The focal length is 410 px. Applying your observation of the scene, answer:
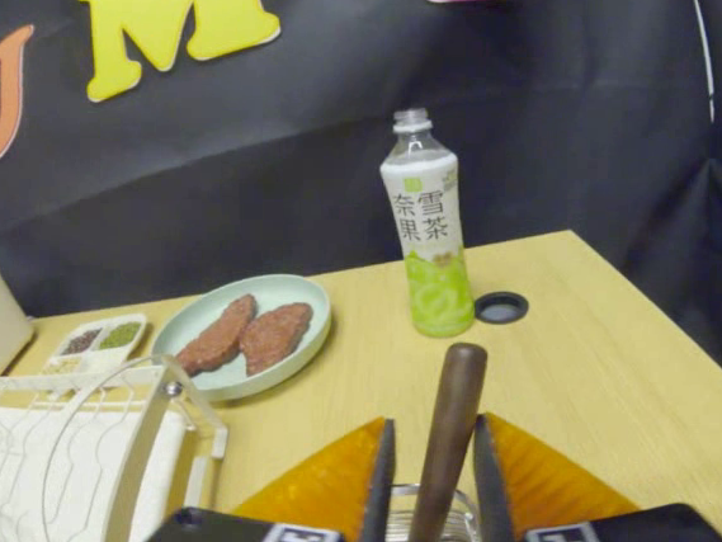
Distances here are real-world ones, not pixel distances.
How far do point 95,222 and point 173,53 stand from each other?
340 millimetres

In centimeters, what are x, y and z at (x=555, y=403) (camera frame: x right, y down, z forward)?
(13.2, 10.9, 25.0)

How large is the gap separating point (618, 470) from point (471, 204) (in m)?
0.477

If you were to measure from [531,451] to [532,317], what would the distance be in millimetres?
264

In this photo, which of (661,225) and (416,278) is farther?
(661,225)

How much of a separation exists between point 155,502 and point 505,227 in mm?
597

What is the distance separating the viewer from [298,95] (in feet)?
1.705

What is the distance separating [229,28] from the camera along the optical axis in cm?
46.9

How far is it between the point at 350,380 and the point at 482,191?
0.389 metres

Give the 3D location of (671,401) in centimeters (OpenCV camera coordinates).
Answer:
(21.1, 11.0, 21.0)

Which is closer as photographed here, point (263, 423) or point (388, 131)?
point (263, 423)

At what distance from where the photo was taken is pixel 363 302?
17.51 inches

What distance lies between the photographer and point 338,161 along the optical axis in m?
0.563

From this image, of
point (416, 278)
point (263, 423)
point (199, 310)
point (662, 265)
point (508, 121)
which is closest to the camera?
point (263, 423)

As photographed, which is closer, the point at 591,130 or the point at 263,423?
the point at 263,423

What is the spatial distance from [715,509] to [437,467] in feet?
0.607

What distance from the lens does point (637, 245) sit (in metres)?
0.592

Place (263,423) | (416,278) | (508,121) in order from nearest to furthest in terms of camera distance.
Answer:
(263,423)
(416,278)
(508,121)

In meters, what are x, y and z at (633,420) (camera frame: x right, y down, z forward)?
(0.176, 0.119, 0.210)

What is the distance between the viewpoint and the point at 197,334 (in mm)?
439

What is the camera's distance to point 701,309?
0.603m

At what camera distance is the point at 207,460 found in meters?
0.261

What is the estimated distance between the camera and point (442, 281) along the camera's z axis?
32.7 centimetres
